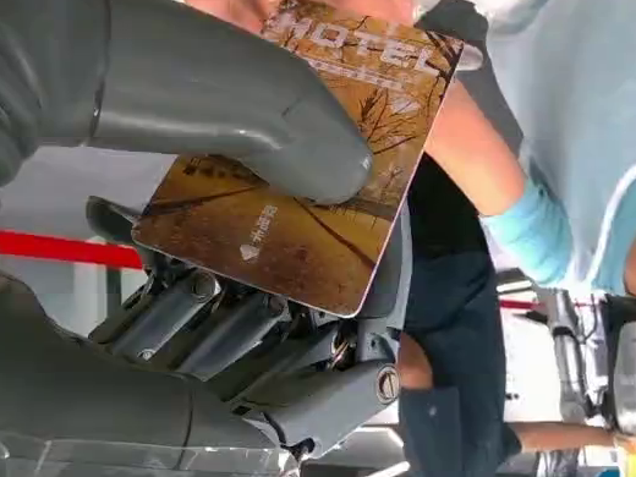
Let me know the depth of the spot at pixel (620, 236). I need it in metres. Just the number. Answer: 0.578
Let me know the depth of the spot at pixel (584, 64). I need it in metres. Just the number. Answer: 0.610
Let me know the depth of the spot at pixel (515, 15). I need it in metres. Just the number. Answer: 0.707
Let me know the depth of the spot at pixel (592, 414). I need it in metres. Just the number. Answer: 1.706
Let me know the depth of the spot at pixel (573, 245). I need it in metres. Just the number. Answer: 0.628
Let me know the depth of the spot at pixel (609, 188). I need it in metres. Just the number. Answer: 0.584
